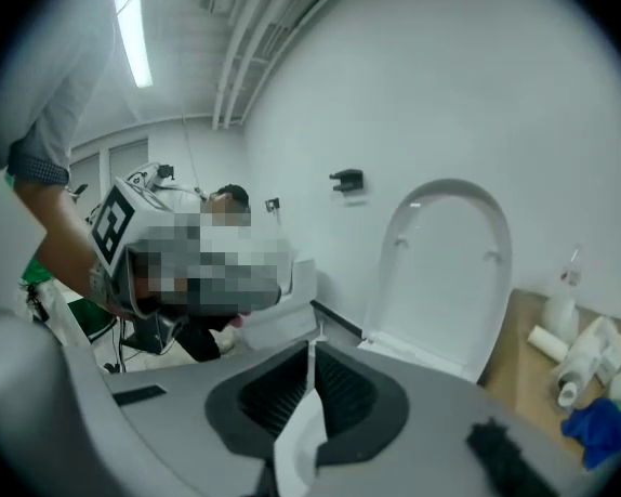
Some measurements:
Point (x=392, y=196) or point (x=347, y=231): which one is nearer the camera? Point (x=392, y=196)
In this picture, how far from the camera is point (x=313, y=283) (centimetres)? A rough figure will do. 110 cm
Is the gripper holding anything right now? No, the gripper doesn't appear to be holding anything.
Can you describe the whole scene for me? This is a wide-angle view from a gripper in a white room with pipes along the ceiling and a bright strip light. A toilet with its lid or seat raised stands near the wall, and a wooden surface on the right holds bottles and a blue item. On the left, a person's arm reaches in beside a black and white marker, and someone in a dark cap is further back, with part of the image pixelated.
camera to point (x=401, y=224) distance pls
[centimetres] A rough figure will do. 45 cm
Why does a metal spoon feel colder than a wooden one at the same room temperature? Metal conducts heat away from your hand faster than wood does.
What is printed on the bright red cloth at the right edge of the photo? The cloth-like item at the right edge is blue, not red, and no print can be seen on it.
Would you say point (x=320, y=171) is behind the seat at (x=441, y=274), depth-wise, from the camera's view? Yep
